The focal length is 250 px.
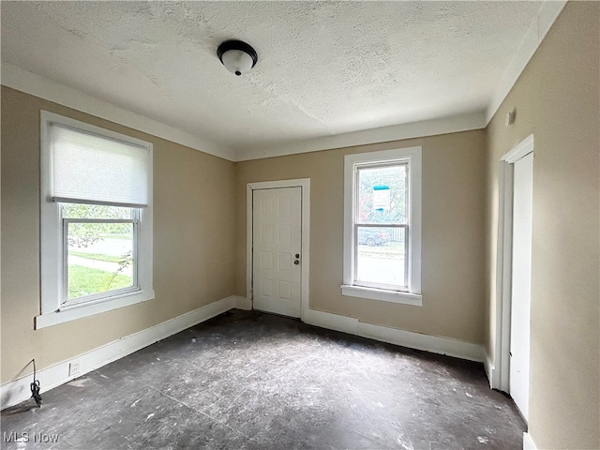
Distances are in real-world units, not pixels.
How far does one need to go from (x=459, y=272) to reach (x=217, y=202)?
10.8ft

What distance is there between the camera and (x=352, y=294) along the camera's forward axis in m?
3.20

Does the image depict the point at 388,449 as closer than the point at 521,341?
Yes

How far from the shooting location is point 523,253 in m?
1.86

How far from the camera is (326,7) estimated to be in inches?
50.5

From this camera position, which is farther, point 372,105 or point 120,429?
point 372,105

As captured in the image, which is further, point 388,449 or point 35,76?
point 35,76

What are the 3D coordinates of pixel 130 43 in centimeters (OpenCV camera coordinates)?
(-107, -115, 158)

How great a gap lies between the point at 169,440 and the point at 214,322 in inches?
76.4

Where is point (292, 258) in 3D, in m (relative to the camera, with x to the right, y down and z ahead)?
(-0.12, 0.49, 3.70)

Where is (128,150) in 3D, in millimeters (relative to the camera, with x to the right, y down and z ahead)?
(-1824, -795, 2658)

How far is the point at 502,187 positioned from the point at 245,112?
2.47 meters

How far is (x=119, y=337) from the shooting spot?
102 inches

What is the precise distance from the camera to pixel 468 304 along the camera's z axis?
104 inches

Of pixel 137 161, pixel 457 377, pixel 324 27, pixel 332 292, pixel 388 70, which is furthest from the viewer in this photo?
pixel 332 292

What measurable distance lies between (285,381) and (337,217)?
1.95m

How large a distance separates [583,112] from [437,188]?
70.3 inches

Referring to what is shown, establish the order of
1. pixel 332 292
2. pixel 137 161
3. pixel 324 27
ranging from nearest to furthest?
1. pixel 324 27
2. pixel 137 161
3. pixel 332 292

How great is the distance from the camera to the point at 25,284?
1.97 metres

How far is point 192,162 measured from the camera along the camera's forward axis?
3.38 metres

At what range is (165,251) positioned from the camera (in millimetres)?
3068

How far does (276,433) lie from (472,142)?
10.3 ft

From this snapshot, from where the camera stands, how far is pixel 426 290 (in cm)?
281
